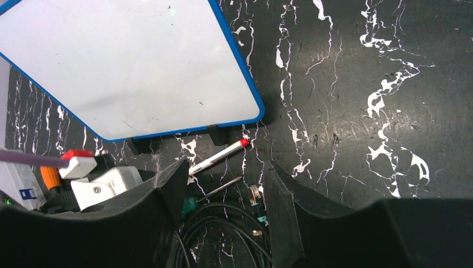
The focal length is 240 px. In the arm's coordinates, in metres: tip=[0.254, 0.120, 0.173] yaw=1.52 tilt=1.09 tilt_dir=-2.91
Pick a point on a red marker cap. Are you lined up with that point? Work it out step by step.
Red marker cap: at (245, 142)
Going straight down, the gripper lands at: (293, 167)
Gap right in the picture ~ -0.059 m
Gap up in the picture ~ 0.033 m
Picture right, in the arm's axes = (cos(yaw), sin(yaw)) = (cos(1.52), sin(1.52)) = (0.051, 0.999)
Picture up, in the arm's axes = (-sin(yaw), cos(yaw)) = (-0.999, 0.051)
Move = gap right * picture right + gap up * picture up = -0.059 * (0.051, 0.999) + 0.033 * (-0.999, 0.051) = (-0.036, -0.057) m
Goal = tip + move = (0.254, 0.120) + (-0.036, -0.057) = (0.218, 0.063) m
Distance to move = sqrt((-0.036)**2 + (-0.057)**2) = 0.067 m
Lined up (within 0.02 m)? 0.067 >= 0.02, so no
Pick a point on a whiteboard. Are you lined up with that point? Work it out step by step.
Whiteboard: at (136, 62)
Going straight down, the gripper lands at: (293, 167)
Gap right in the picture ~ -0.134 m
Gap up in the picture ~ 0.114 m
Picture right, in the arm's axes = (cos(yaw), sin(yaw)) = (cos(1.52), sin(1.52)) = (0.051, 0.999)
Picture up, in the arm's axes = (-sin(yaw), cos(yaw)) = (-0.999, 0.051)
Move = gap right * picture right + gap up * picture up = -0.134 * (0.051, 0.999) + 0.114 * (-0.999, 0.051) = (-0.121, -0.128) m
Goal = tip + move = (0.254, 0.120) + (-0.121, -0.128) = (0.133, -0.008) m
Distance to move = sqrt((-0.121)**2 + (-0.128)**2) = 0.176 m
Lined up (within 0.02 m)? 0.176 >= 0.02, so no
